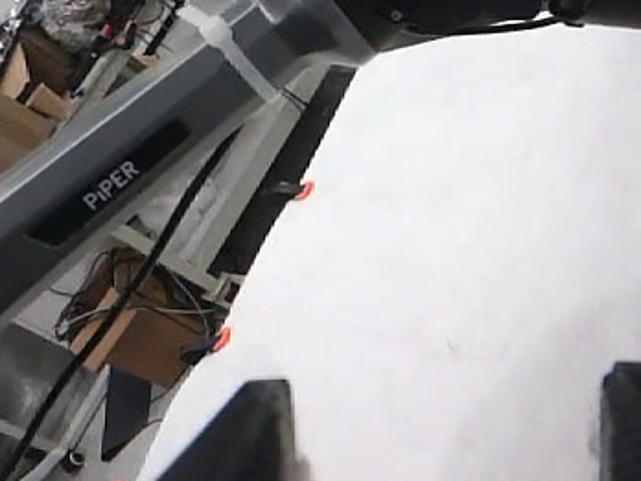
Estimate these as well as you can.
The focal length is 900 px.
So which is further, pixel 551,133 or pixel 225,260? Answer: Looks like pixel 225,260.
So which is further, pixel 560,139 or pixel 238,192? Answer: Looks like pixel 238,192.
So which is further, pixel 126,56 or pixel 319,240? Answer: Looks like pixel 126,56.
